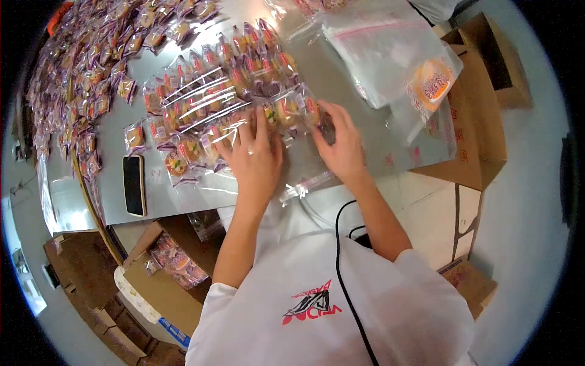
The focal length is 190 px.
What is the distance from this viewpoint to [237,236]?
316 mm

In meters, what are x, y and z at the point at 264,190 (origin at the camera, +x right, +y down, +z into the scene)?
(-0.040, 0.015, 0.308)

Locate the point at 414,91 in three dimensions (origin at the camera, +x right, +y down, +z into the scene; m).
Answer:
(0.309, -0.220, 0.344)

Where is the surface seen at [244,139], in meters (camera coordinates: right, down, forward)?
(-0.073, -0.068, 0.299)

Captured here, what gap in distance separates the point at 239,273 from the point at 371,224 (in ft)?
0.890

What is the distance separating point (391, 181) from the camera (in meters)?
1.090

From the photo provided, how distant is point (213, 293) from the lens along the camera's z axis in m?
0.293

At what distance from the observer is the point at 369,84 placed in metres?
0.346

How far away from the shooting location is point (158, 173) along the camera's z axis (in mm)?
397

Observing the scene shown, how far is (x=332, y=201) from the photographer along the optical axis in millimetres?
465

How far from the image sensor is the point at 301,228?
1.467 feet

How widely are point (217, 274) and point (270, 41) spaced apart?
48.4 cm

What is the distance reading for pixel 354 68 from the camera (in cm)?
34.6

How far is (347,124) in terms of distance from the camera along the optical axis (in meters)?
0.299

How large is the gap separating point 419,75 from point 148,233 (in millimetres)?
1060

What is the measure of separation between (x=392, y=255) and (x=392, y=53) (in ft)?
1.538
